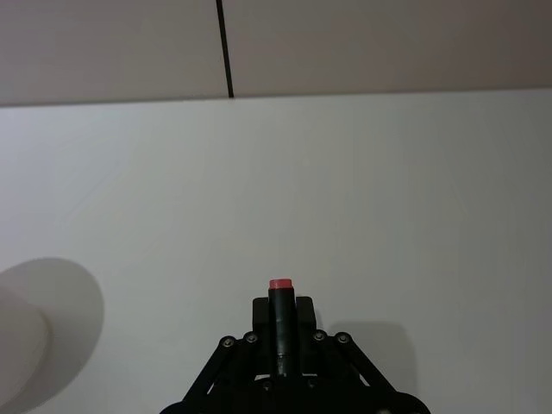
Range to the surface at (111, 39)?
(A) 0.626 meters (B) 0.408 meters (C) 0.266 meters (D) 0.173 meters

C

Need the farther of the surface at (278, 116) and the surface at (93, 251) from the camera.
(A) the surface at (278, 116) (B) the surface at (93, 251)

A

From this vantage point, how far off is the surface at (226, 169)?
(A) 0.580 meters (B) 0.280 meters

B

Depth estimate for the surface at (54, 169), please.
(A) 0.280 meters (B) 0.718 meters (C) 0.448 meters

A

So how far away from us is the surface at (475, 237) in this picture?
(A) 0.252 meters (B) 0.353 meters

A

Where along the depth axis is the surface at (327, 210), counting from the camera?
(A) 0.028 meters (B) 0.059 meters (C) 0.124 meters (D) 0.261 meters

D

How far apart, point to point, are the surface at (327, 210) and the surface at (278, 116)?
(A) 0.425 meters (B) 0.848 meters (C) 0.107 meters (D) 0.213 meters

C

